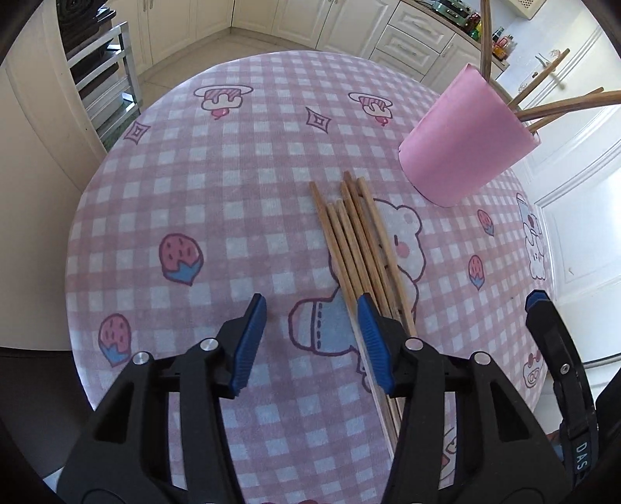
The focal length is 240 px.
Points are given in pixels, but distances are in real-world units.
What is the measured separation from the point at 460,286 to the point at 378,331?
0.123 m

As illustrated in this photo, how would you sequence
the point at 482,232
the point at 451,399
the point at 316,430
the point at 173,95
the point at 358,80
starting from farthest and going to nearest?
the point at 358,80 → the point at 482,232 → the point at 173,95 → the point at 451,399 → the point at 316,430

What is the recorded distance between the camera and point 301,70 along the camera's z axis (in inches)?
8.39

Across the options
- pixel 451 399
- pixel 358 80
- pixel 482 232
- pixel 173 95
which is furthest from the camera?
pixel 358 80

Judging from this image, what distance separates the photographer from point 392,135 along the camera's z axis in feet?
0.680

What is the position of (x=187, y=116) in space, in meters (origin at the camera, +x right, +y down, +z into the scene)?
(-0.100, -0.098, 0.156)

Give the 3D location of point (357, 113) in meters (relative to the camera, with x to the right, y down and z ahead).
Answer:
(0.043, -0.120, 0.205)

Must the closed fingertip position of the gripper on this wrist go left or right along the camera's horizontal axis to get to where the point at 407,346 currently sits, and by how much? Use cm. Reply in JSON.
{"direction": "right", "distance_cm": 3.4}

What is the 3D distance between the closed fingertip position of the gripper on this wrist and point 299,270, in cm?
1.9

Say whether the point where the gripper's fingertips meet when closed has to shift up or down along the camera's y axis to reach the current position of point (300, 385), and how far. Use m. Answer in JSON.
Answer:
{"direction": "down", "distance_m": 0.046}

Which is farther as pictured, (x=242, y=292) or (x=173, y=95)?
(x=173, y=95)

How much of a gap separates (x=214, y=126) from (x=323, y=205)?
10.5cm

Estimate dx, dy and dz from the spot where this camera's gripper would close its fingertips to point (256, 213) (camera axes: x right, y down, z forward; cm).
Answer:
(-3.4, -5.0, 1.2)

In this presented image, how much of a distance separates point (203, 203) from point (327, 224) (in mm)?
78

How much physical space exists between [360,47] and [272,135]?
1.732 metres

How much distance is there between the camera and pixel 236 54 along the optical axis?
1263 millimetres

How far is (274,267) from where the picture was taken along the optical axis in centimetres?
13.4

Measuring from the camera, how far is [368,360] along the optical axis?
0.128m

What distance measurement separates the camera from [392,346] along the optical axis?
0.252 feet

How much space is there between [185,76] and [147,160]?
150.5cm

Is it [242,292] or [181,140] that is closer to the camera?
[242,292]

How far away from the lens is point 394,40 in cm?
112.2

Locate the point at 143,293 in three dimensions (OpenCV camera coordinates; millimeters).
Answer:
(-94, 30, 107)

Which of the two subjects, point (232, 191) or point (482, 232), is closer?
point (232, 191)

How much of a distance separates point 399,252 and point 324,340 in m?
0.079

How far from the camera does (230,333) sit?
0.083m

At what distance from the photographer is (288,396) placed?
109mm
